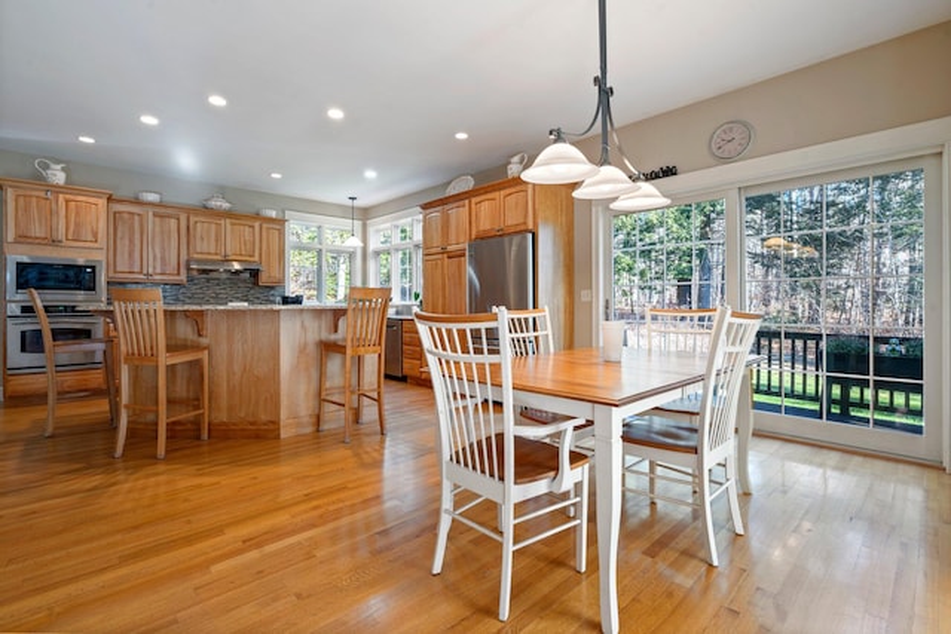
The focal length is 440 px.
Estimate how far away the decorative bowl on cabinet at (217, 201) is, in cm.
582.8
